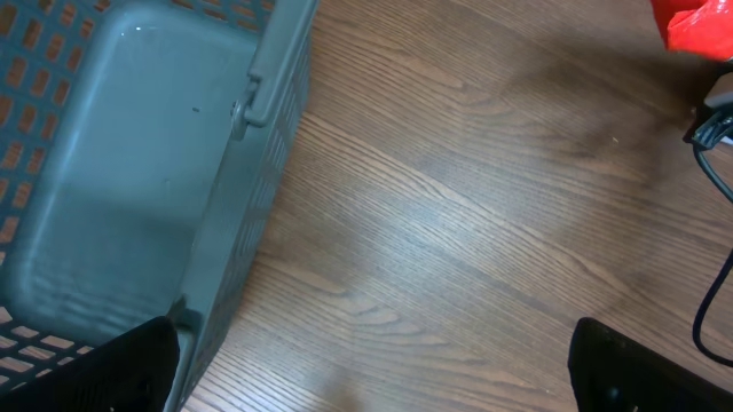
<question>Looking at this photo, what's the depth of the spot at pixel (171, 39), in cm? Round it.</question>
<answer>42 cm</answer>
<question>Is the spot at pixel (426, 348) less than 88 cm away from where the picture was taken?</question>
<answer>yes</answer>
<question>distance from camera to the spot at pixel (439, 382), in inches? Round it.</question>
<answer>17 in</answer>
